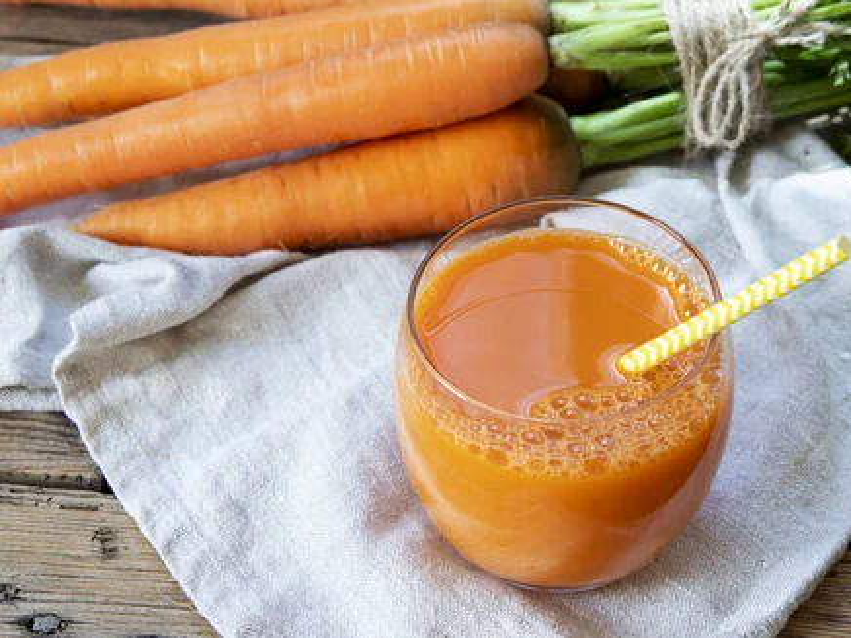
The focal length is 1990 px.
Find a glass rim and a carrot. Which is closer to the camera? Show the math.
Glass rim: pixel (567, 201), depth ~ 54.1 cm
Carrot: pixel (360, 188), depth ~ 63.9 cm
Compare the depths: 54.1 < 63.9
Closer: glass rim
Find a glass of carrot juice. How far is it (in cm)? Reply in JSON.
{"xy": [559, 393], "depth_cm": 49.9}
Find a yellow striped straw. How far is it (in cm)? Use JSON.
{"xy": [738, 305], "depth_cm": 48.0}
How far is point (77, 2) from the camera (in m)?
0.733
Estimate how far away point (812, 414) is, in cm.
57.4
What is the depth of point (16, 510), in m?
0.552
